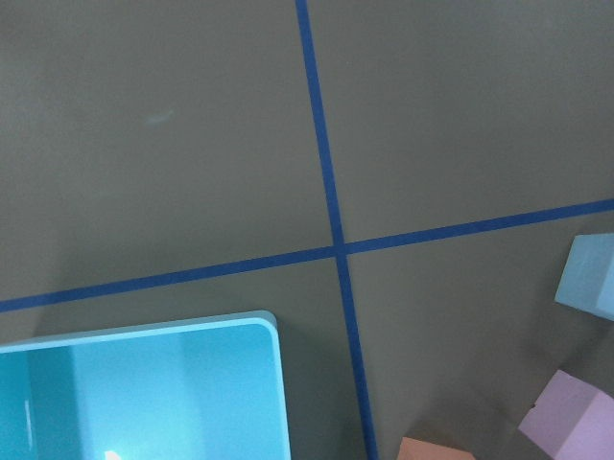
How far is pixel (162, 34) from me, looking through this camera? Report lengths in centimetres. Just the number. 40.5
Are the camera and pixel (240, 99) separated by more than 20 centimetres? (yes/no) Yes.
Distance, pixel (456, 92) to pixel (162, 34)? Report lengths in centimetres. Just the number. 27.2
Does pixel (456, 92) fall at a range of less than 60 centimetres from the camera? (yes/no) Yes.
